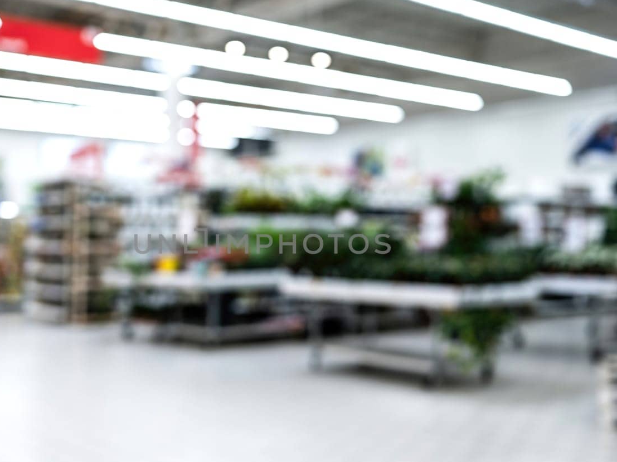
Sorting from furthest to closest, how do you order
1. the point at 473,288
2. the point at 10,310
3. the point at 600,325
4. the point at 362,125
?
the point at 362,125
the point at 10,310
the point at 600,325
the point at 473,288

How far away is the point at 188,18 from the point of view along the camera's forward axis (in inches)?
255

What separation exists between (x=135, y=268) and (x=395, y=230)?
313cm

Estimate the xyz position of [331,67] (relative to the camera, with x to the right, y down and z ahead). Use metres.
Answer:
(0.27, -1.99, 8.93)

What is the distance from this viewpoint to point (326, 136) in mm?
22268

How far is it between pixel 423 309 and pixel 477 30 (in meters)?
5.23

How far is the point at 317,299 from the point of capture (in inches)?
274

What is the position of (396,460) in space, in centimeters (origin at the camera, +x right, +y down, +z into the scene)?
(48, 125, 399)

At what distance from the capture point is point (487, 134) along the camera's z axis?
1808 centimetres

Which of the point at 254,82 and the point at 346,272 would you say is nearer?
the point at 346,272

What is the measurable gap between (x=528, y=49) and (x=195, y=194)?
6.27 m

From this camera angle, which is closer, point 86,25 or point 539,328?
point 539,328

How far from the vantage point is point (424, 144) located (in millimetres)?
19275

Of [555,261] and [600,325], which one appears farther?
[600,325]

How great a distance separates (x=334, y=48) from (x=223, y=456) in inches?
198

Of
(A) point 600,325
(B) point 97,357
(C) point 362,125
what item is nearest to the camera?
(B) point 97,357

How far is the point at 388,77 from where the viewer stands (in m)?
11.0

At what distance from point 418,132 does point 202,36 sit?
28.9 ft

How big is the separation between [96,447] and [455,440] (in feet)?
6.97

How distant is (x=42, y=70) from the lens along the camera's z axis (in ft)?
33.0

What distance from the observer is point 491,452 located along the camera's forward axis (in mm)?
4194

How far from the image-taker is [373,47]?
7674 mm

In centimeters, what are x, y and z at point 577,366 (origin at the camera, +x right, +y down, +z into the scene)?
(264, 134, 735)
